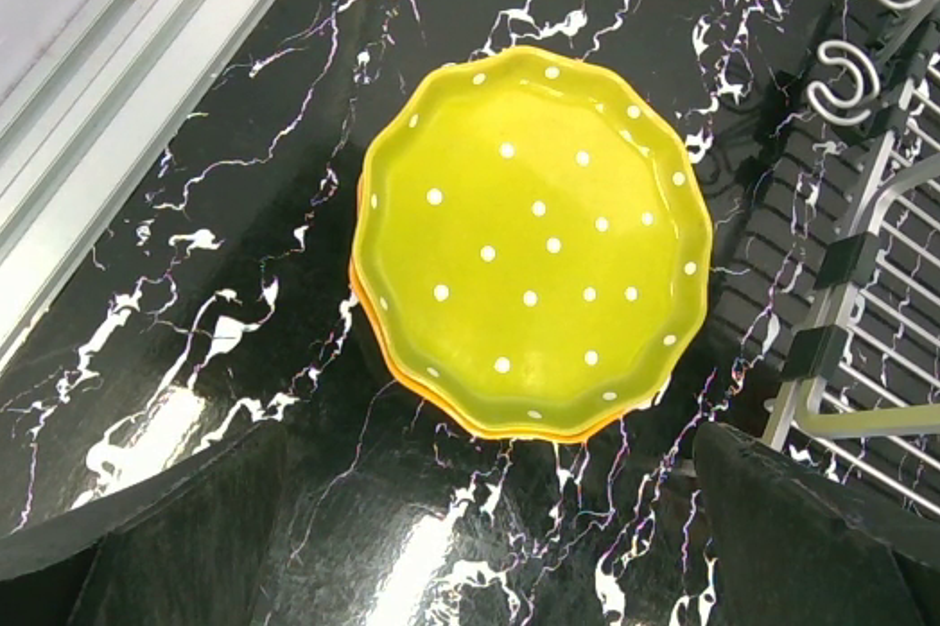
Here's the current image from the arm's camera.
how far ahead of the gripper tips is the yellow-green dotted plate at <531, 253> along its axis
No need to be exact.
That'd be 19 cm.
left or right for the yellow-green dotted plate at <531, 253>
The yellow-green dotted plate at <531, 253>? right.
